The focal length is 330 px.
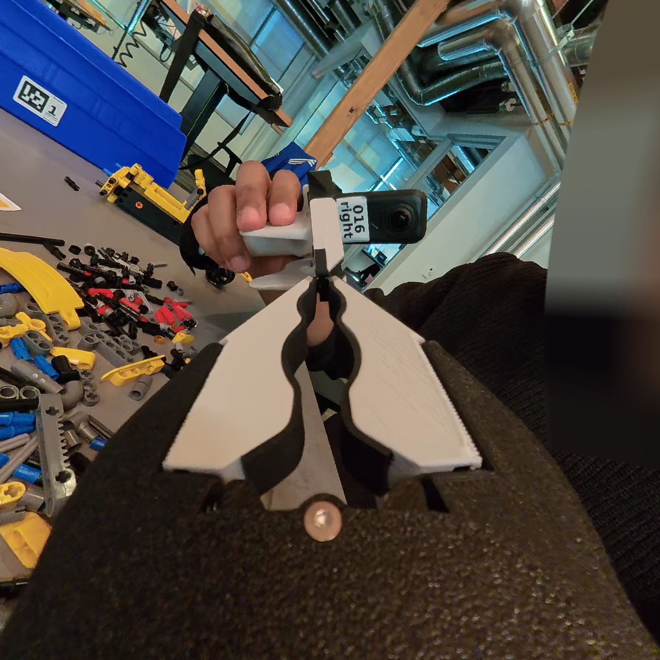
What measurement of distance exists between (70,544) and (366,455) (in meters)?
0.05

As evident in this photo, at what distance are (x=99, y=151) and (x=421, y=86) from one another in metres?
4.28

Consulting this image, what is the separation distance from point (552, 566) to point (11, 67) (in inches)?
21.69

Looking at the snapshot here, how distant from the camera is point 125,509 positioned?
0.06m

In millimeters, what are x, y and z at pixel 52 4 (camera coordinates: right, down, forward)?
(-2593, -3047, 2831)

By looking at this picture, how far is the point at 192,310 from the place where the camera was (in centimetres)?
31.6

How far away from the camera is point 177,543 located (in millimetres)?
51

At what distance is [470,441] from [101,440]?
170mm

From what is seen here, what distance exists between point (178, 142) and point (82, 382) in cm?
36.8

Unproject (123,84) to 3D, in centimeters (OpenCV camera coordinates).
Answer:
(-33.3, -39.8, 49.9)

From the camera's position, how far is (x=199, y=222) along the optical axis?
236 mm

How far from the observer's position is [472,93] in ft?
11.46

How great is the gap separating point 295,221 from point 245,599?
18.6 cm

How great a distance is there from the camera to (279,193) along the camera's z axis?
208mm

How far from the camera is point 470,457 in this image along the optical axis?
6.7cm

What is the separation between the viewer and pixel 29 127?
0.35 metres

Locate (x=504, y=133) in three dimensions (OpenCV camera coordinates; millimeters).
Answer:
(1618, -1839, 2963)

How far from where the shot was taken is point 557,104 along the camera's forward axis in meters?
2.28
